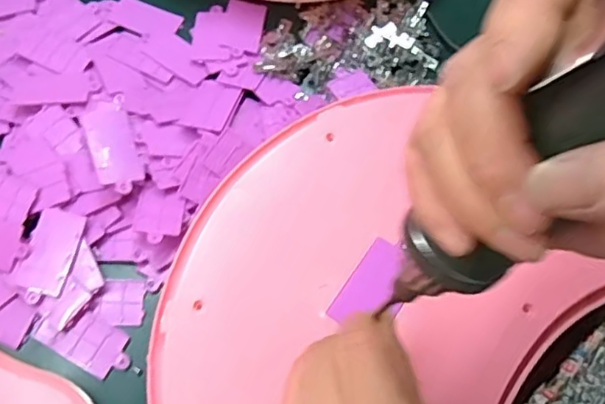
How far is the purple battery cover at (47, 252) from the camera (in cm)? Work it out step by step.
Edges: (66, 211), (31, 292)
True size ≈ 6.1 cm
Size in the image = sqrt((66 - 31)^2 + (292 - 211)^2) = 88 px
Focal length ≈ 590 px
Depth = focal length * true size / size in the image = 590 * 6.1 / 88 = 40.9 cm
